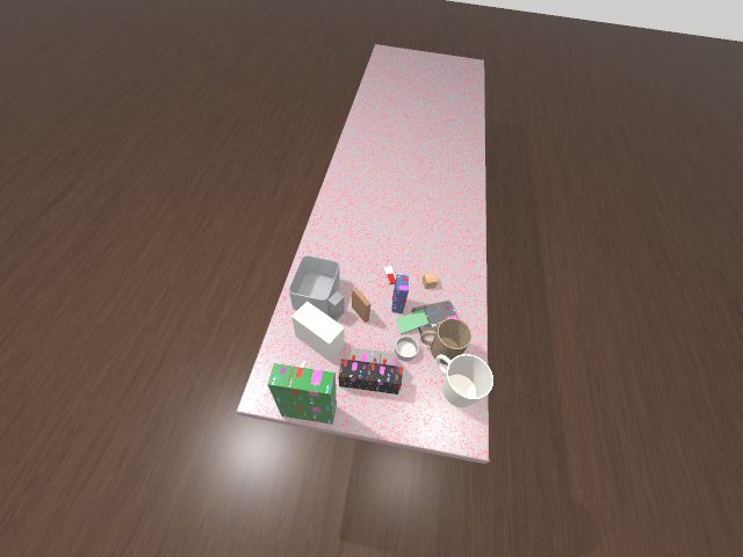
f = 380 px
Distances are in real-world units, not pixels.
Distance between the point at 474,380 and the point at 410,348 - 0.163 metres
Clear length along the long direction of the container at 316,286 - 0.118 metres
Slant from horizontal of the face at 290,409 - 90 deg
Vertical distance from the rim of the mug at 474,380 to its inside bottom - 0.086 metres
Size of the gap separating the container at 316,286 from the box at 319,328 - 0.023 metres
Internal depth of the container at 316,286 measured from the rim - 0.074 metres
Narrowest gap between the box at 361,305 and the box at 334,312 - 0.026 metres
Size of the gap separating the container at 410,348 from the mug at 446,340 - 0.010 metres
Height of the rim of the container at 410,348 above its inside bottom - 0.022 metres
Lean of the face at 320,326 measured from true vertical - 90 deg
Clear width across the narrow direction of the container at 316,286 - 0.095 metres
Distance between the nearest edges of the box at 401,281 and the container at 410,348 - 0.077 metres
